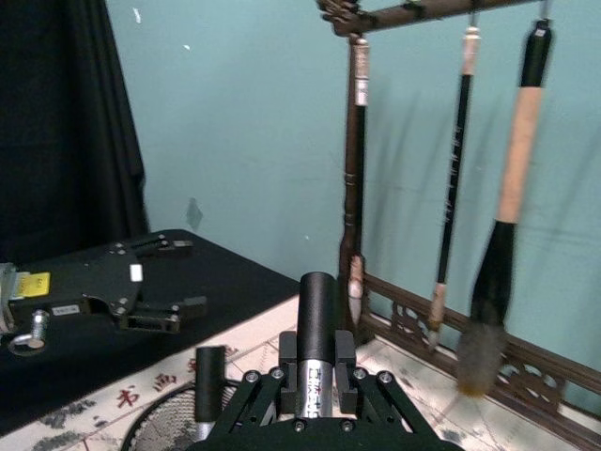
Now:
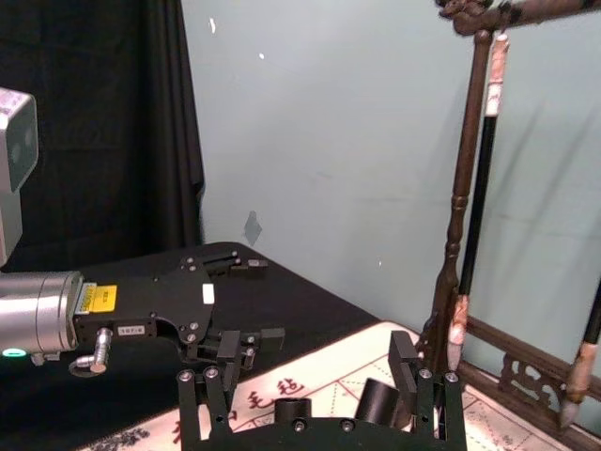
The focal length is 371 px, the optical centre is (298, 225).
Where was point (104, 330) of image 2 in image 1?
[39, 311]
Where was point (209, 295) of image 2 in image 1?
[137, 274]
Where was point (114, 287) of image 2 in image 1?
[47, 274]
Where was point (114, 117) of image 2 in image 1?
[42, 112]
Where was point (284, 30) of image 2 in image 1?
[205, 22]
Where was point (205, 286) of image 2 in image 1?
[132, 266]
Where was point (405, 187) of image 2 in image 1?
[321, 167]
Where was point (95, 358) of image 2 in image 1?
[32, 335]
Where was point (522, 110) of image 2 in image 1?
[405, 96]
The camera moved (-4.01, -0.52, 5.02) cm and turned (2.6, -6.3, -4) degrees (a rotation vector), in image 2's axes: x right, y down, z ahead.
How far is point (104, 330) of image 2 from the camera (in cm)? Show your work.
Match in image 1: (39, 311)
Lens distortion: small
Corrected for the turn = (39, 311) rotated by (-2.6, 6.3, 4) degrees = (88, 307)
Shift in y = 307 - 330 = -23 px
Pixels from centre = 307 - 225 = 82 px
Depth = (focal length · move down - pixels from centre · move ahead) / shift = (371 · (-0.52) - 82 · 5.02) / (-23) = (-192.92 - 411.64) / (-23) = -604.56 / (-23) = 26.3 cm
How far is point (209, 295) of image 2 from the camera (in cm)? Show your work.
Match in image 1: (137, 274)
Lens distortion: small
Corrected for the turn = (137, 274) rotated by (-2.6, 6.3, 4) degrees = (179, 279)
Shift in x = 179 - 209 = -30 px
Pixels from centre = 179 - 298 = -119 px
Depth = (focal length · move right - pixels from centre · move ahead) / shift = (371 · (-4.01) - (-119) · 5.02) / (-30) = (-1487.71 - (-597.38)) / (-30) = -890.33 / (-30) = 29.7 cm
